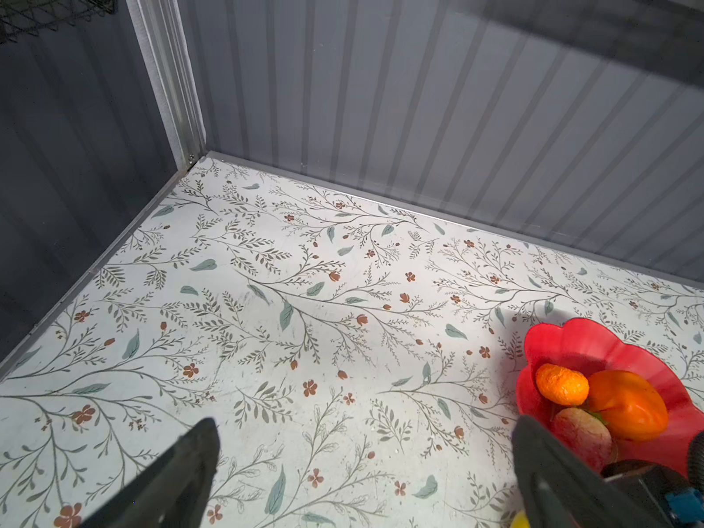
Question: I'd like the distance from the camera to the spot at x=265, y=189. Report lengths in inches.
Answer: The spot at x=265, y=189 sits about 20.4 in away.

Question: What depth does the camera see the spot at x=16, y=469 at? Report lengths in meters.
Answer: I'd say 0.261 m.

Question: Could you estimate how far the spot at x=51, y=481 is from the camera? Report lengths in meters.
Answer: Its depth is about 0.259 m.

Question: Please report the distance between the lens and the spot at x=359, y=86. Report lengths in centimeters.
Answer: Around 46.1 cm.

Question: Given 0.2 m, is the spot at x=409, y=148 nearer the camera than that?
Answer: No.

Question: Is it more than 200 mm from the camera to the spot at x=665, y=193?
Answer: Yes.

